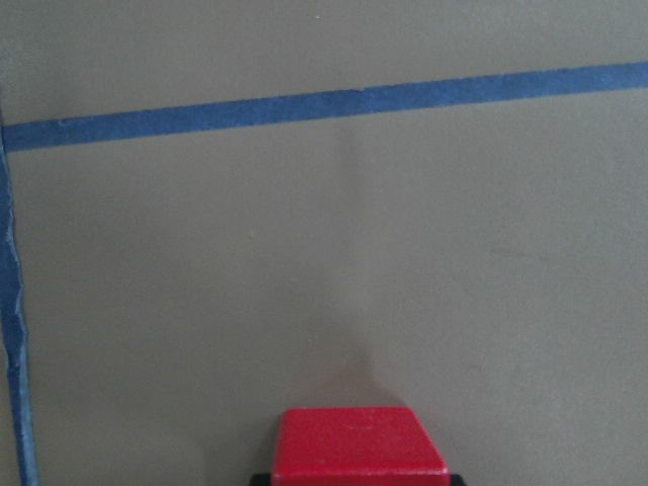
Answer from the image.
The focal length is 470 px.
- From this vantage point, how far off is the point at 14,343? Use cm.
- 17.7 cm
- How much distance lies between the point at 356,315 and the point at 212,77, point to point? Use cm.
- 10.6 cm
- Can you measure the point at 316,335 to the point at 234,466? Use cm.
- 5.9 cm
- How far does the camera sit from the point at 234,466? Use cm.
- 18.2 cm
- I'd like the distance from the camera to the point at 228,328. Use cm.
- 18.1 cm
